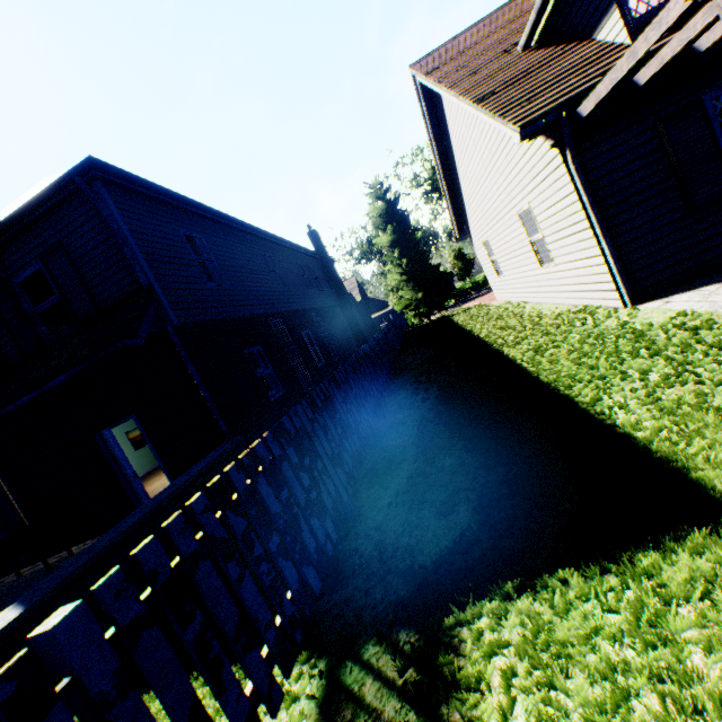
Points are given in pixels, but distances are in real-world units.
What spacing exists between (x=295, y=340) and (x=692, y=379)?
11.7m

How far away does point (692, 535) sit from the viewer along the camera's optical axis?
1909mm

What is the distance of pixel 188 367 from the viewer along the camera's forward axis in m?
7.57

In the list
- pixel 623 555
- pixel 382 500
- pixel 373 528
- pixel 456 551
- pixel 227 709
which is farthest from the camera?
pixel 382 500

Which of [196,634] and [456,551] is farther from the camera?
[456,551]

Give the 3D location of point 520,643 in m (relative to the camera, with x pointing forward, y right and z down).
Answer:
(1.83, 0.81, 1.43)

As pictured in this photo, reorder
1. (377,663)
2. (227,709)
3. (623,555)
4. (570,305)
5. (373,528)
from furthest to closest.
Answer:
(570,305), (373,528), (377,663), (623,555), (227,709)

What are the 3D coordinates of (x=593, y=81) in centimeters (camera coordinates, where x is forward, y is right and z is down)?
(559, 360, -432)

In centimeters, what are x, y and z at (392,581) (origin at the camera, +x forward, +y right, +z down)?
(276, 24, 168)

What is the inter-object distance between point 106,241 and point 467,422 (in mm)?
7940

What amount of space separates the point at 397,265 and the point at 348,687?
1336 inches

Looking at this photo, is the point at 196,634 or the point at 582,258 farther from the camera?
the point at 582,258

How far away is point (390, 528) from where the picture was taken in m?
3.43

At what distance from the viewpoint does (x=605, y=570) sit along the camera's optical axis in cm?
204

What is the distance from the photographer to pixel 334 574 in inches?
121

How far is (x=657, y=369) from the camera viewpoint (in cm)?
358

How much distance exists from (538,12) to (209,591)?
31.4ft

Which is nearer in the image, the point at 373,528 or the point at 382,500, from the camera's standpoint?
the point at 373,528

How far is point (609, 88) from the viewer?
15.0ft

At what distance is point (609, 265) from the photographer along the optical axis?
616cm

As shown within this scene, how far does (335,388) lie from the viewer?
17.6ft

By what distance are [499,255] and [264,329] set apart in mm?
8299

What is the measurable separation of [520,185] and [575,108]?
2551mm
